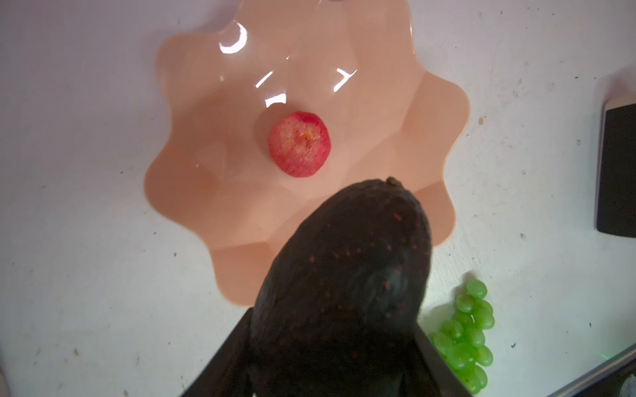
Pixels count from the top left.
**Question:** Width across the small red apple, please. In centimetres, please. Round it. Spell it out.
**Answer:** Five centimetres.

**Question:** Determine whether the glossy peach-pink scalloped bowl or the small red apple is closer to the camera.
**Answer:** The small red apple.

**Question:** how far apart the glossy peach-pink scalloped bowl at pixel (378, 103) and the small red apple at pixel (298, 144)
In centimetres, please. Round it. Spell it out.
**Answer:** Ten centimetres.

